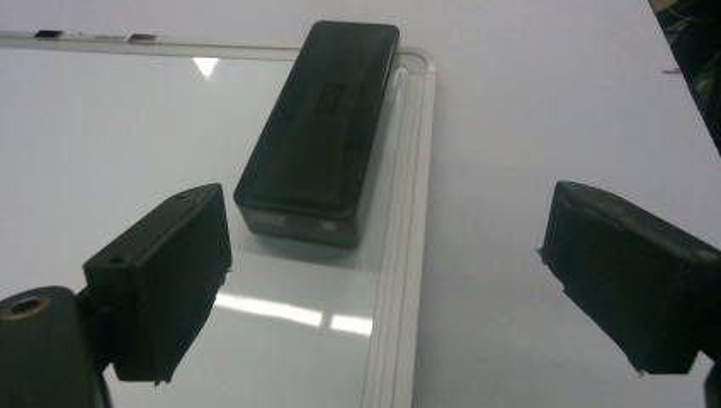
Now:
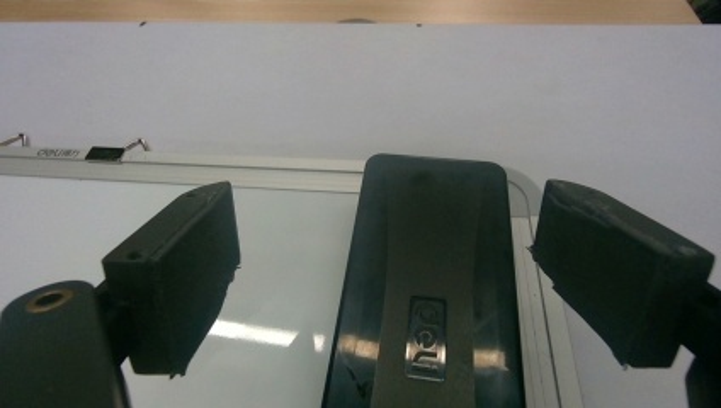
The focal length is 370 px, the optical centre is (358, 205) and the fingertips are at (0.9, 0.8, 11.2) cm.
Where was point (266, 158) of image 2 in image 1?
[254, 42]
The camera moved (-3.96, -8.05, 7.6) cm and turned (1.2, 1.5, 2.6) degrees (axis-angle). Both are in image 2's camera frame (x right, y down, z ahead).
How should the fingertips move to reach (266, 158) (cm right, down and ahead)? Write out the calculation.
Same point in image 1: (254, 42)
Lens distortion: small
Corrected for the turn = (254, 42) rotated by (-1.2, -1.5, -2.6) degrees = (237, 55)
Shift in y = 55 - 158 = -103 px
Pixels from centre = 55 - 205 = -150 px
Depth = (focal length × move down - pixels from centre × move ahead) / shift = (370 × (-8.05) - (-150) × 7.6) / (-103) = (-2978.5 - (-1140)) / (-103) = -1838.5 / (-103) = 17.8 cm
Right of the camera = (x - centre x) × depth / focal length = (266 - 358) × 17.8 / 370 = -4.4 cm
Down from the camera = (y - centre y) × depth / focal length = (158 - 205) × 17.8 / 370 = -2.3 cm
From the fingertips = (right, down, depth) - fingertips = (-4.4, -2.3, 17.8) - (0.9, 0.8, 11.2) = (-5.3, -3.1, 6.6) cm
Would closing now pinch that exact spot? no
